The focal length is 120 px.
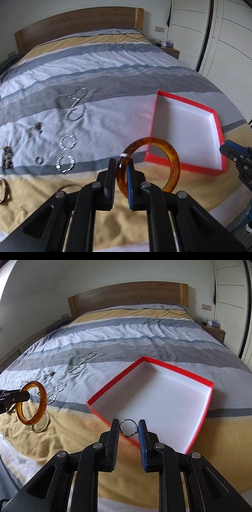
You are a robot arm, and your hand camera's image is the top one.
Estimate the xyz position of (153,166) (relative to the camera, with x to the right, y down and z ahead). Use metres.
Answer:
(0.056, 0.083, 0.231)

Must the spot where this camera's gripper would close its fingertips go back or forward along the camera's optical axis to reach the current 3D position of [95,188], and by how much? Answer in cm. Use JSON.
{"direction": "back", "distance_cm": 6.2}

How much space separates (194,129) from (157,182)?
0.626ft

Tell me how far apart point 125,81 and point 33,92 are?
0.39 meters

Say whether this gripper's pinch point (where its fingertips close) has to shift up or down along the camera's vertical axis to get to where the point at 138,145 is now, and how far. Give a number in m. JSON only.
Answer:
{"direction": "up", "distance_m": 0.019}

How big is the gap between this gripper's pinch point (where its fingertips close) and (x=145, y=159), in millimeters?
117

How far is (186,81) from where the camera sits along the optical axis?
18.74 inches

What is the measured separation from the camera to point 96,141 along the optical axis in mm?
263

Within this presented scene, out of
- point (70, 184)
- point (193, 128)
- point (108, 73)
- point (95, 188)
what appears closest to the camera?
point (95, 188)

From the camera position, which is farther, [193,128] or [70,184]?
[193,128]

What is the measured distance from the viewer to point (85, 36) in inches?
38.56

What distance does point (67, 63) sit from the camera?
0.57m

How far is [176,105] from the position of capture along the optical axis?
337 millimetres

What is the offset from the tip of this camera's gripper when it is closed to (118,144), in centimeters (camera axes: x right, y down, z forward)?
(-1.0, 0.1, 13.1)

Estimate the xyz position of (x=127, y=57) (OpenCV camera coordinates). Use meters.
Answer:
(0.013, -0.409, 0.629)

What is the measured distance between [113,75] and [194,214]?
498 mm

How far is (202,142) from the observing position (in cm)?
27.5

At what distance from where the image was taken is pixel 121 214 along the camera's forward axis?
16.9 centimetres

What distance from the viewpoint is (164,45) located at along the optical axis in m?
1.42

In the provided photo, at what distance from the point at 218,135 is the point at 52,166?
1.378 feet

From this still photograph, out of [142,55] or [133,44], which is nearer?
[142,55]

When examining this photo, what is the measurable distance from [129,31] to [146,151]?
1.48m

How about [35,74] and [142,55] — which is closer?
[35,74]

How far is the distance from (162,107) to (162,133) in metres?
0.09

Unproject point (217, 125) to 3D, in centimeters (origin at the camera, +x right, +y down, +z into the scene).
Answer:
(26.3, -0.4, 26.7)

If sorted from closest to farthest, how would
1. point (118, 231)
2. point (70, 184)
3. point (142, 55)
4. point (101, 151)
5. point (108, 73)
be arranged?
point (118, 231), point (70, 184), point (101, 151), point (108, 73), point (142, 55)

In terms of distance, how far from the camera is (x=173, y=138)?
27.7 centimetres
